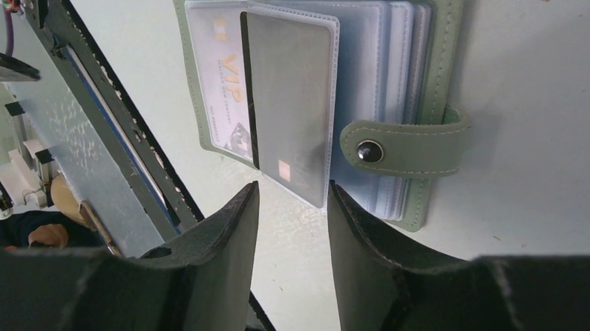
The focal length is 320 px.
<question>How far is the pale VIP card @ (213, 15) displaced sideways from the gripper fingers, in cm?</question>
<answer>Left 4.2 centimetres</answer>
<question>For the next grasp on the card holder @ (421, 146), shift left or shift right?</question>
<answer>Right</answer>
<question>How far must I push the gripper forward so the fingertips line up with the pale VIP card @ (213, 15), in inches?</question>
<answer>3.2 inches</answer>
